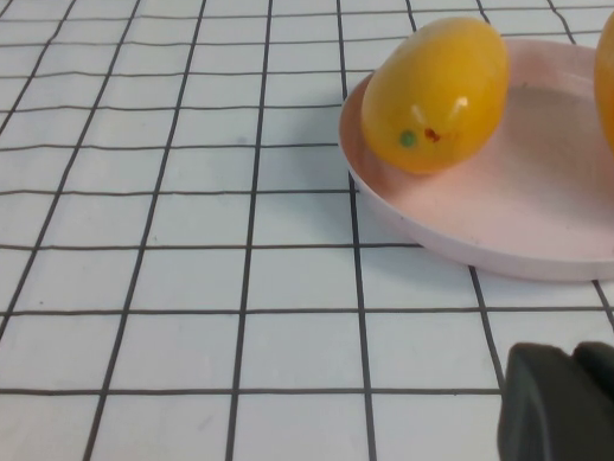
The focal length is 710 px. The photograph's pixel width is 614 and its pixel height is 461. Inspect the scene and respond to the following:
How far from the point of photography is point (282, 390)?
260 mm

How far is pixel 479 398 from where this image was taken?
0.836 feet

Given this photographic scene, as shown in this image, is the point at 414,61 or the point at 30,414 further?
the point at 414,61

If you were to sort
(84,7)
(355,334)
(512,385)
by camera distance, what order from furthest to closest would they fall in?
(84,7), (355,334), (512,385)

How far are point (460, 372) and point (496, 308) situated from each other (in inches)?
1.44

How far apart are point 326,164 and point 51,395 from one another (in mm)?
175

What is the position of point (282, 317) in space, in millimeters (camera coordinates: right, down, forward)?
(-10, 35, 288)

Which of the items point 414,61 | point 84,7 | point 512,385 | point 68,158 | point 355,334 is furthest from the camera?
point 84,7

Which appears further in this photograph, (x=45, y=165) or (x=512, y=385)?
(x=45, y=165)

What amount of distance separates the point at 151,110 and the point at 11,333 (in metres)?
0.168

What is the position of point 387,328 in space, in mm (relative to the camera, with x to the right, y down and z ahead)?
(31, 39, 281)

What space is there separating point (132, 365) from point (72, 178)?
131mm

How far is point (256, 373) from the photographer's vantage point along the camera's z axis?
267mm

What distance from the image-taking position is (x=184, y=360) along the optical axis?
272mm

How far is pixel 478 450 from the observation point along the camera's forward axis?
239 millimetres

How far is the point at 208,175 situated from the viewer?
362 mm

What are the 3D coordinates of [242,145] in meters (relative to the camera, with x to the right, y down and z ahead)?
(-0.034, -0.046, 0.381)

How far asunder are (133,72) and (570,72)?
0.255 metres

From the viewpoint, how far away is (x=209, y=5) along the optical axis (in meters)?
0.511

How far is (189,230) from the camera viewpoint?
13.01 inches

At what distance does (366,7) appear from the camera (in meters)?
0.498

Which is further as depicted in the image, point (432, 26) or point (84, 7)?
point (84, 7)

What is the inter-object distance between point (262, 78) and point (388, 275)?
18.1 cm
